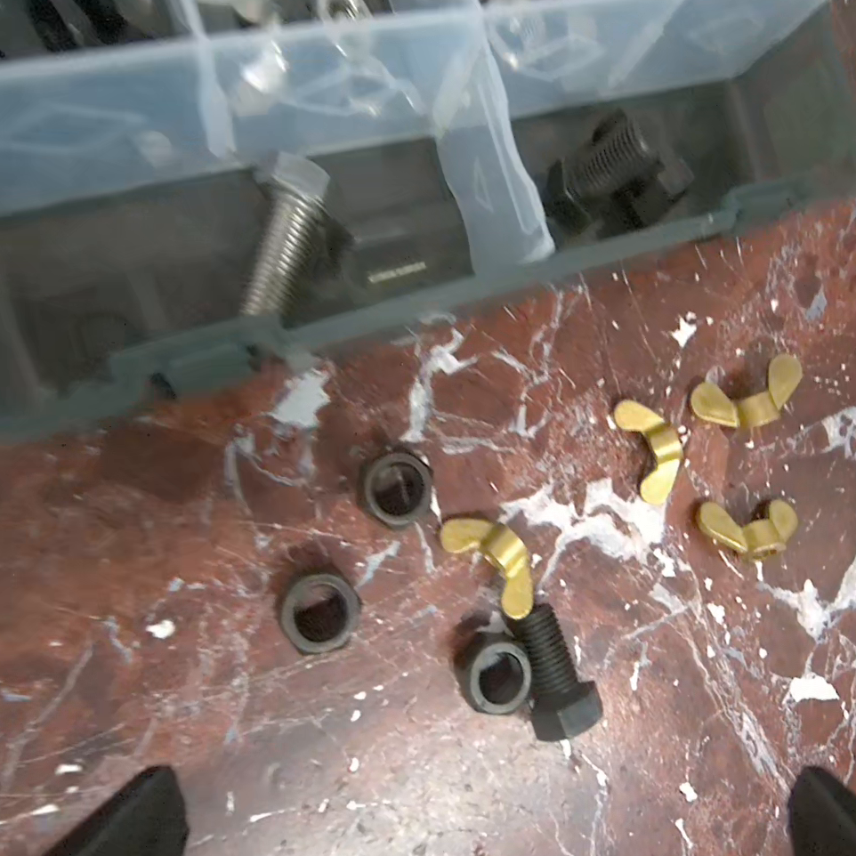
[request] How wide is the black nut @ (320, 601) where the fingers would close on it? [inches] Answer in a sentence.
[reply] The estimated width of the black nut @ (320, 601) is 0.9in.
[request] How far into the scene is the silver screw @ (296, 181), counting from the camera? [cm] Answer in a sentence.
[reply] From the lens, the silver screw @ (296, 181) is about 17.7cm away.
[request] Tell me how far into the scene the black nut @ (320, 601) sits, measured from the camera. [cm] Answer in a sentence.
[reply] The black nut @ (320, 601) sits 19.4cm from the camera.
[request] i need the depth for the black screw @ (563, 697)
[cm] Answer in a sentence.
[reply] The black screw @ (563, 697) is at a depth of 20.6cm.
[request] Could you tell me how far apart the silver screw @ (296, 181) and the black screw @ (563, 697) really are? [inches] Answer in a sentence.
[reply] From the silver screw @ (296, 181) to the black screw @ (563, 697) it is 6.9in.
